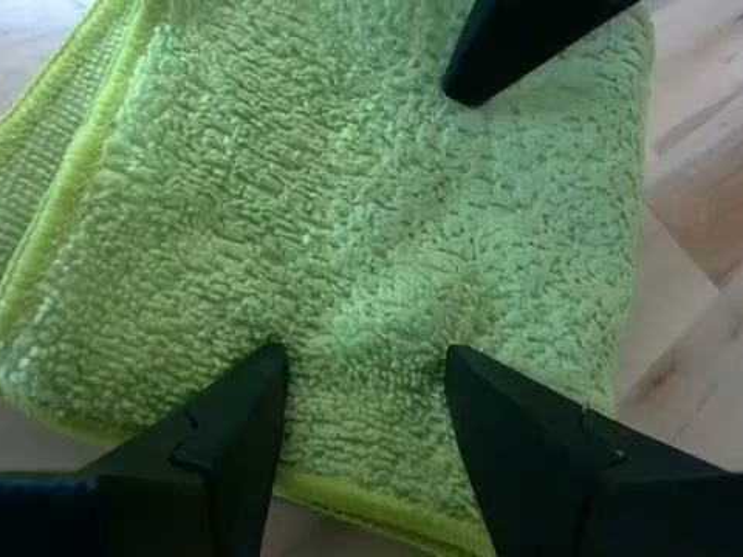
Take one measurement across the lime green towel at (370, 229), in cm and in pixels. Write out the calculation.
Real span ≈ 15.0 cm
Edges: (4, 119), (626, 307)
Span in pixels = sqrt((626 - 4)^2 + (307 - 119)^2) = 650 px
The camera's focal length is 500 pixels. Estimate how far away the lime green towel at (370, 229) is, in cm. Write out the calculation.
Depth = focal length * real span / span in pixels = 500 * 15.0 / 650 = 11.5 cm
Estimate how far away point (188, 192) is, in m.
0.112
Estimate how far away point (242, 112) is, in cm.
12.0
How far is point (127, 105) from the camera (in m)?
0.113
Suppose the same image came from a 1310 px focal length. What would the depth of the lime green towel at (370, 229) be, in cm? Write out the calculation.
Depth = focal length * real span / span in pixels = 1310 * 15.0 / 650 = 30.2 cm
